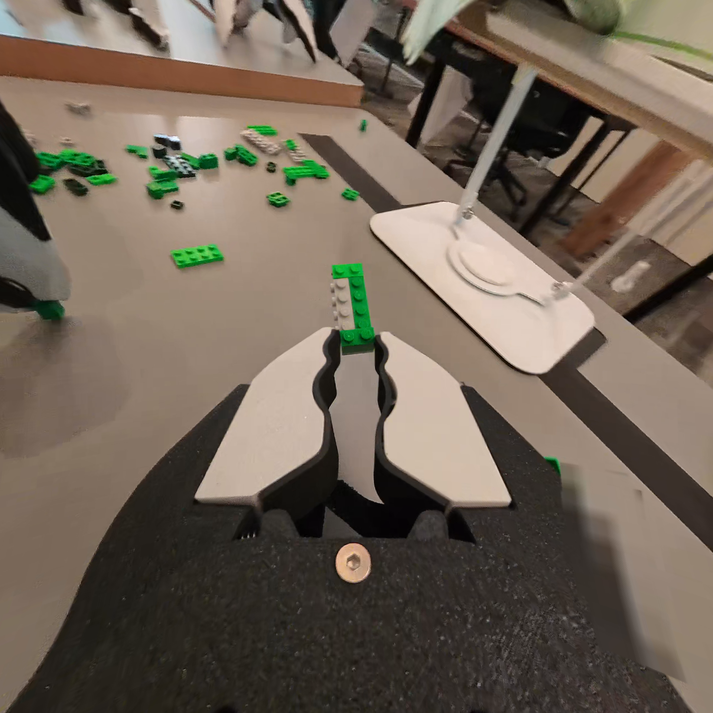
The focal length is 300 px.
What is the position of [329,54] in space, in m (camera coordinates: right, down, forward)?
(-0.230, -2.611, 2.589)

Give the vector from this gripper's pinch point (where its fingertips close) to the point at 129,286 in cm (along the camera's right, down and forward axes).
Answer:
(-14.8, -3.6, 5.2)

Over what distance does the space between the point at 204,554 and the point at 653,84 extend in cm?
28.4

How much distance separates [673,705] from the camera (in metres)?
0.040

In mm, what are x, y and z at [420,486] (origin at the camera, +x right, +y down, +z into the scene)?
(14, 28, 66)

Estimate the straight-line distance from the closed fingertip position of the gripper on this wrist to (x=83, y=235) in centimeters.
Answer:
21.5

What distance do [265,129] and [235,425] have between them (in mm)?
418

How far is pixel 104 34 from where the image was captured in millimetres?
336

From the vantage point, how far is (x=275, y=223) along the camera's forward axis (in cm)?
27.4

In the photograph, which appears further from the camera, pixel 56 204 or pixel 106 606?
pixel 56 204

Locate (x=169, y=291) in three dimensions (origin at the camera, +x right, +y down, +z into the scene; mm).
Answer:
(-126, -44, 201)

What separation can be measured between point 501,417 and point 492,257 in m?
0.285

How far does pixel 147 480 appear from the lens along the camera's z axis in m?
0.065

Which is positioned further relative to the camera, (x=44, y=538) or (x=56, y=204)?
(x=56, y=204)

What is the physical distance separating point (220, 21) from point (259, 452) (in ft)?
1.969

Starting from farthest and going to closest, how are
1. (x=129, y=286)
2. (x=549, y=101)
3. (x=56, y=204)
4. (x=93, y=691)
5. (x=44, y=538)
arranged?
(x=549, y=101), (x=56, y=204), (x=129, y=286), (x=44, y=538), (x=93, y=691)

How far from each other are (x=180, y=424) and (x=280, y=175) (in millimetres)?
286

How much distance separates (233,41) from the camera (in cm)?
44.7

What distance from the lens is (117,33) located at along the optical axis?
348 millimetres

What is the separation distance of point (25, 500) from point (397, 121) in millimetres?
3346

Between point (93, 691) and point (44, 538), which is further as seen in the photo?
point (44, 538)

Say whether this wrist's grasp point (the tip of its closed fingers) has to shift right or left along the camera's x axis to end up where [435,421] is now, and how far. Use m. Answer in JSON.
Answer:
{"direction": "right", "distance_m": 0.022}

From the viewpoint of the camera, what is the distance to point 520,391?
0.234 metres

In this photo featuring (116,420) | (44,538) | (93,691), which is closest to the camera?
(93,691)

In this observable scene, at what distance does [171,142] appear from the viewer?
0.290 metres

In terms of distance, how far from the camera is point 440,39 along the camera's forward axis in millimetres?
1468

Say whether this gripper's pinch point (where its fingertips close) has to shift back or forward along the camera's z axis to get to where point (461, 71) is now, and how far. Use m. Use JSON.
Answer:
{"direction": "forward", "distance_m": 1.272}
